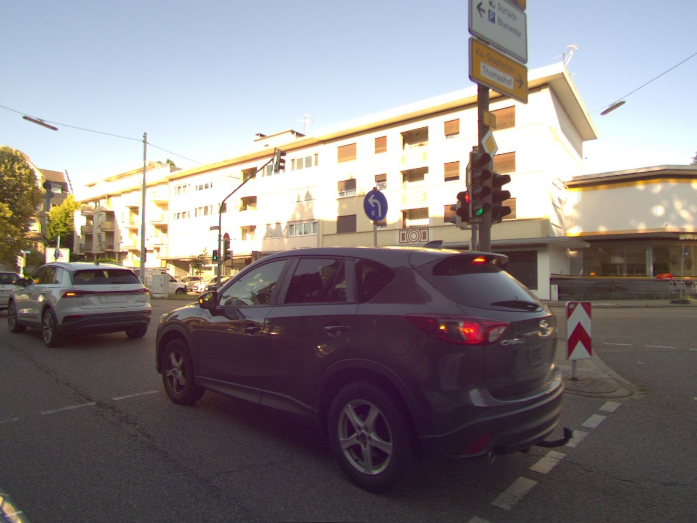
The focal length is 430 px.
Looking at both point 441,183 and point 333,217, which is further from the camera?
point 333,217

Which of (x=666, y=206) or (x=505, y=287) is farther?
(x=666, y=206)

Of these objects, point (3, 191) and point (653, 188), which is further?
point (3, 191)

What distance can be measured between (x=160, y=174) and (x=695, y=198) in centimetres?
4889

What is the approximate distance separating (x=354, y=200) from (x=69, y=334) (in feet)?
90.6

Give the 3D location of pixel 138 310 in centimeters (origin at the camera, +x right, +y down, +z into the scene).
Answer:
(-418, 94, 841)

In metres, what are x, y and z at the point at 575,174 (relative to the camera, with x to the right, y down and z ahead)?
(16.73, -6.23, 33.22)

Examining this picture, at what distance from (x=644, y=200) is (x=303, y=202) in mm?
23699

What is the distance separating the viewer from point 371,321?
4.96m

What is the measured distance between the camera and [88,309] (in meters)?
7.69

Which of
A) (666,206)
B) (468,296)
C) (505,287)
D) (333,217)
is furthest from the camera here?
(333,217)

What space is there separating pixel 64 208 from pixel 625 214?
75401 mm

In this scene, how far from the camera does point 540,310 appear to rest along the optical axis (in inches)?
112

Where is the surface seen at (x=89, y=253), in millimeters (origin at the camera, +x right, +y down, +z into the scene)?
(-38402, -1081, 62271)

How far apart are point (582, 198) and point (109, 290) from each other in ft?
93.9

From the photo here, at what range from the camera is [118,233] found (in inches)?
2191

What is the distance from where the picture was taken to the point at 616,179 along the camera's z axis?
88.7 ft

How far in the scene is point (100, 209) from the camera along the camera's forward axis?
60987 millimetres

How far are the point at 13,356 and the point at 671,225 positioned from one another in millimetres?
31060

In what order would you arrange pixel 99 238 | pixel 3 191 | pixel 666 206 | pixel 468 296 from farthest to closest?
1. pixel 99 238
2. pixel 3 191
3. pixel 666 206
4. pixel 468 296

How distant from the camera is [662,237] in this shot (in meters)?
26.4

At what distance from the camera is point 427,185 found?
30.6 meters

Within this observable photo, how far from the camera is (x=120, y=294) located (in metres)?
8.12
